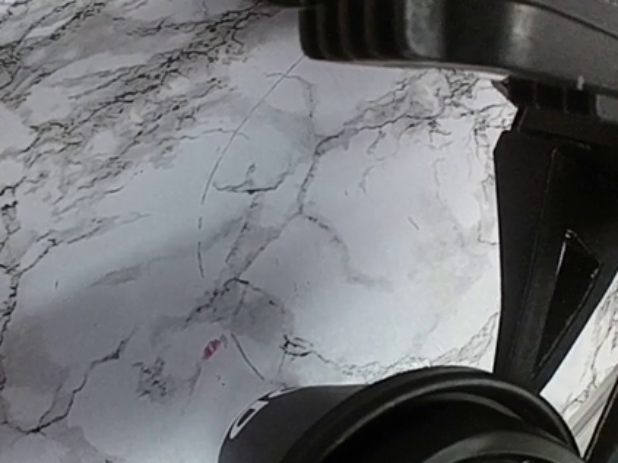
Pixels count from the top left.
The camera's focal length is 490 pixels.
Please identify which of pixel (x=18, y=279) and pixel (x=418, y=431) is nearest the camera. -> pixel (x=418, y=431)
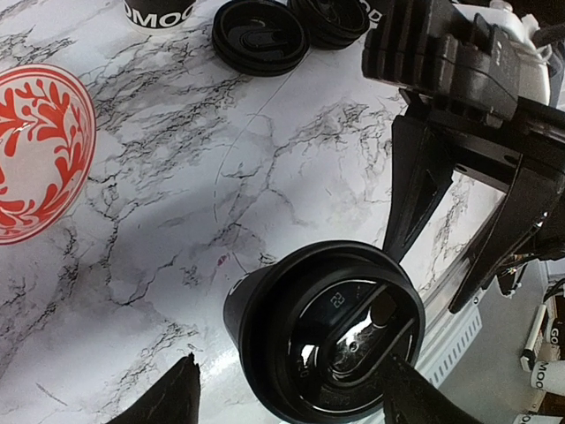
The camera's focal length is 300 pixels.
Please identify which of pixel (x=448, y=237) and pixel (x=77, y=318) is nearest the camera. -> pixel (x=77, y=318)
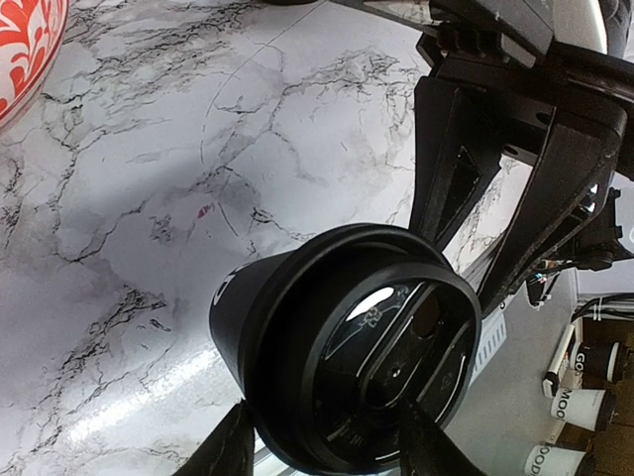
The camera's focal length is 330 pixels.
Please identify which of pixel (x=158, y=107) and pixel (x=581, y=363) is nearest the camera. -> pixel (x=158, y=107)
